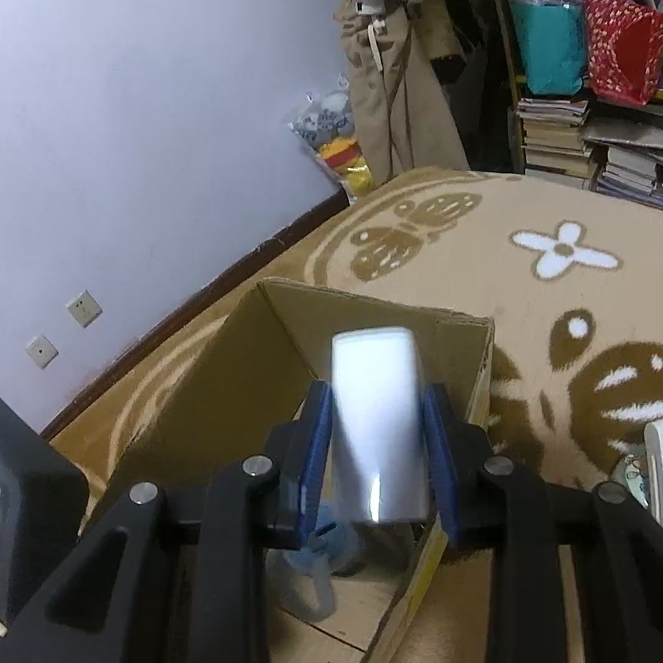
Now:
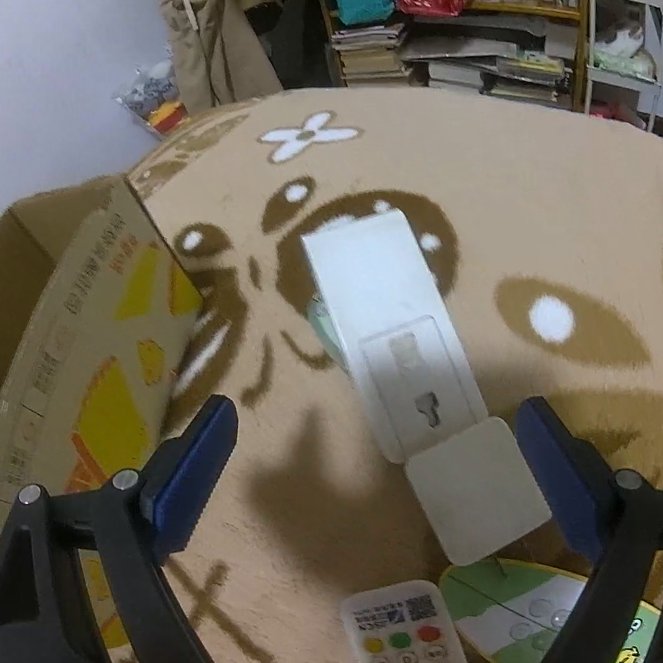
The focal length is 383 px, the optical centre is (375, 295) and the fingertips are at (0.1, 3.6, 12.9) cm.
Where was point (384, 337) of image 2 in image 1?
out of view
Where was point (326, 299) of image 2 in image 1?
out of view
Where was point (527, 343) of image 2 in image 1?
out of view
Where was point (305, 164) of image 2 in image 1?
[579, 293]
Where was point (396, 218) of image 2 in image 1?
out of view
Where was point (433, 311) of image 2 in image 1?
out of view
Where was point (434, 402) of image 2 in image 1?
out of view
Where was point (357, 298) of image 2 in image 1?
out of view
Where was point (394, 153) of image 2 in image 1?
[656, 297]
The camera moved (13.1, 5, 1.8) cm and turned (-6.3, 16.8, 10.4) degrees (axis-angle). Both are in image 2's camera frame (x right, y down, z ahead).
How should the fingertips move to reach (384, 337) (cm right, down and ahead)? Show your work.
Match in image 1: out of view, so can't triangulate
Depth by eye ≈ 15.7 cm
Right of the camera = (x - centre x) × depth / focal length = (384 - 375) × 15.7 / 383 = 0.4 cm
Down from the camera = (y - centre y) × depth / focal length = (337 - 295) × 15.7 / 383 = 1.7 cm
From the fingertips = (right, down, depth) - fingertips = (0.4, 1.7, 15.7) - (0.1, 3.6, 12.9) = (0.3, -1.9, 2.8) cm
Would closing now pinch that exact spot? no
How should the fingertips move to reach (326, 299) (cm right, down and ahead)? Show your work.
Match in image 1: out of view, so can't triangulate
Depth by eye ≈ 15.8 cm
Right of the camera = (x - centre x) × depth / focal length = (326 - 375) × 15.8 / 383 = -2.0 cm
Down from the camera = (y - centre y) × depth / focal length = (299 - 295) × 15.8 / 383 = 0.2 cm
From the fingertips = (right, down, depth) - fingertips = (-2.0, 0.2, 15.8) - (0.1, 3.6, 12.9) = (-2.1, -3.4, 2.9) cm
Would closing now pinch that exact spot? no
